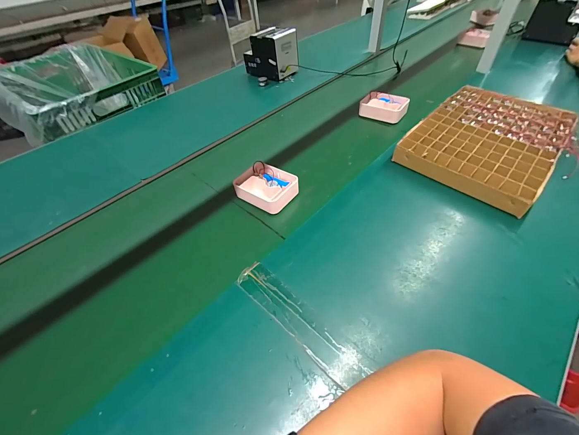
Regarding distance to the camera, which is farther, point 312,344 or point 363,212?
point 363,212

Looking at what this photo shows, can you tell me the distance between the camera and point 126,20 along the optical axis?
7.003 ft

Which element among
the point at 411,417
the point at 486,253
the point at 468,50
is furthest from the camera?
the point at 468,50

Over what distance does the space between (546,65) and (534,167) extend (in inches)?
30.52

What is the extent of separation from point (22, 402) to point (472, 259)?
725 millimetres

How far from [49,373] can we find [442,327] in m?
0.582

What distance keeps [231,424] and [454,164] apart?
62.8 centimetres

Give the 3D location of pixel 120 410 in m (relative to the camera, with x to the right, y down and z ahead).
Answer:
(-0.222, 0.253, 0.357)

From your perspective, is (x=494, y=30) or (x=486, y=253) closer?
(x=486, y=253)

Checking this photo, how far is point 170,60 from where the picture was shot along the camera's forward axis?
2.355 m

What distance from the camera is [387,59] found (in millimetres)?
1164

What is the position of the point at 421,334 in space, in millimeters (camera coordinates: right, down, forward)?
(199, 177, 410)

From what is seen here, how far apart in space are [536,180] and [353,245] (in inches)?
15.28

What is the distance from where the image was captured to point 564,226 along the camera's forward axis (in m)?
0.515

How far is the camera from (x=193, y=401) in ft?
1.188

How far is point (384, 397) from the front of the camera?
299 mm

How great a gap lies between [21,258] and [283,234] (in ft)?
1.703

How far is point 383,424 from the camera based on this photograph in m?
0.284

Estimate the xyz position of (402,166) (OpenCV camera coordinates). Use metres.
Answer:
(0.271, -0.122, 0.651)

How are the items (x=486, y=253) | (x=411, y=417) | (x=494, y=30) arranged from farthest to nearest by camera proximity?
1. (x=494, y=30)
2. (x=486, y=253)
3. (x=411, y=417)

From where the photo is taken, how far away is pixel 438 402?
28.6 centimetres

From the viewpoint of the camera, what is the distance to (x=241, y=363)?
391mm
